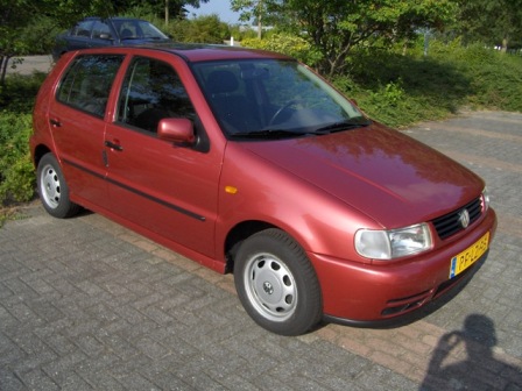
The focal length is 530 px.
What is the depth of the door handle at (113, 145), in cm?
343.9
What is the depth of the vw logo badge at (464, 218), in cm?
277.2
